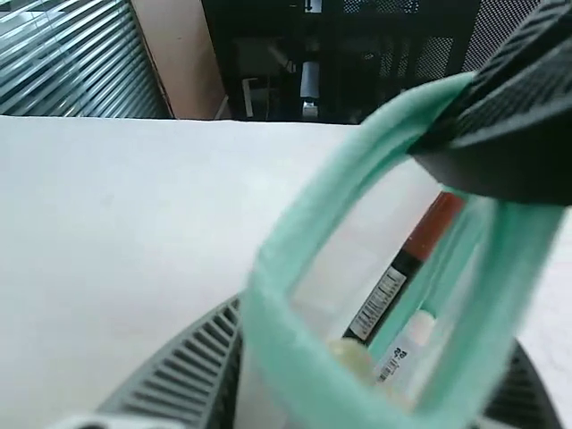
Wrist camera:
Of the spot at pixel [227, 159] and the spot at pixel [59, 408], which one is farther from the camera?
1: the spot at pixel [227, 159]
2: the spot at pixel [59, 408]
1
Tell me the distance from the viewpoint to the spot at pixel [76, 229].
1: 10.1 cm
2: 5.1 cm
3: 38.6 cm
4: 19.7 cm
3
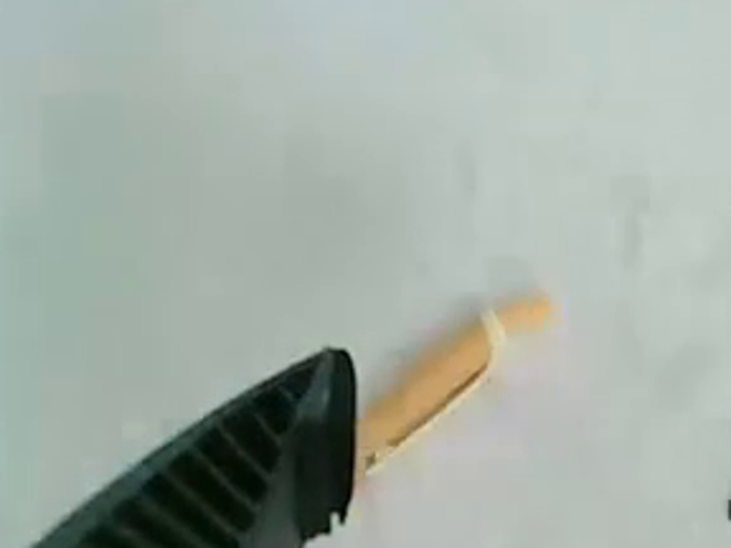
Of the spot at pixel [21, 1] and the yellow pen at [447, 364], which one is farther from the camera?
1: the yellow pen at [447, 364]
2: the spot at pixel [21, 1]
2
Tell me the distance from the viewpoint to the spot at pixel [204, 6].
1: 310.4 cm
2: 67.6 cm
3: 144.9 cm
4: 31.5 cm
4
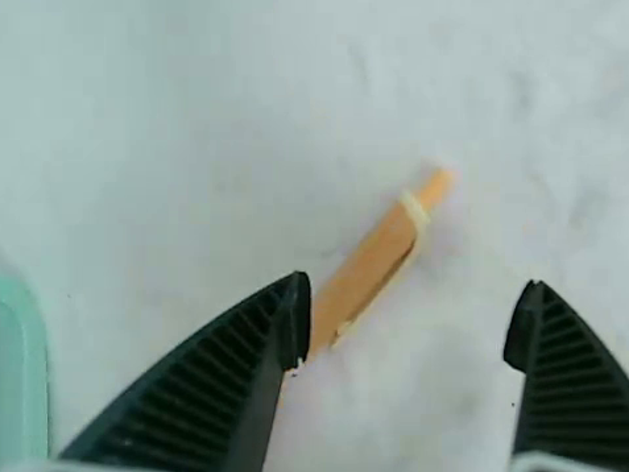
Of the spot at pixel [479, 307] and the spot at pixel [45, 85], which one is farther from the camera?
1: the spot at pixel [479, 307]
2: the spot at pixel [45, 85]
2
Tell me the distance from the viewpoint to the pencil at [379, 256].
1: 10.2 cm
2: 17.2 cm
2
